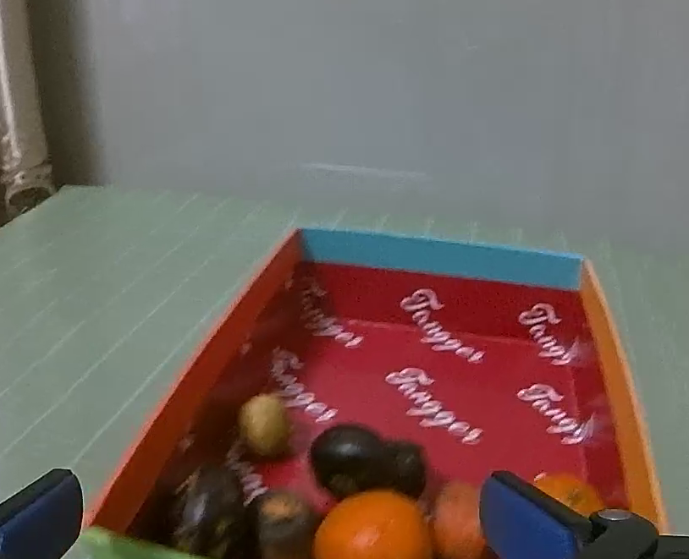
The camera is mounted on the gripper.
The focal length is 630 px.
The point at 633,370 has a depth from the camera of 339 mm.
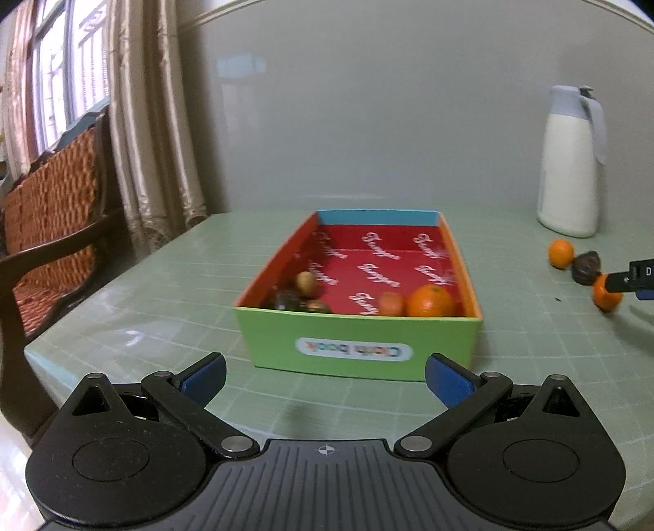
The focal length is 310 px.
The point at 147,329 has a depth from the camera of 287 mm.
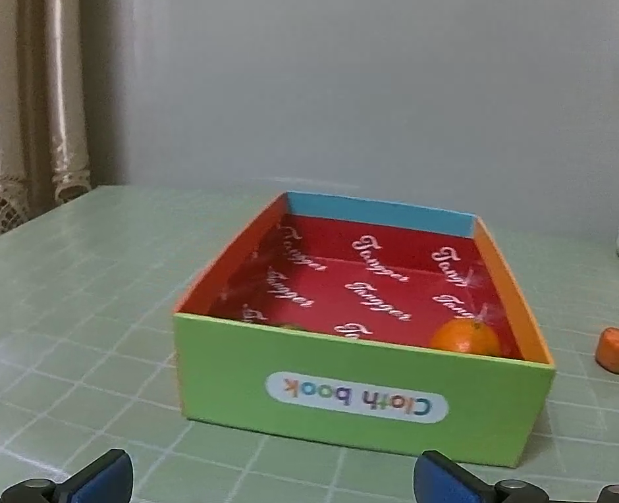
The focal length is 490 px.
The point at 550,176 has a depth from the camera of 586 mm.
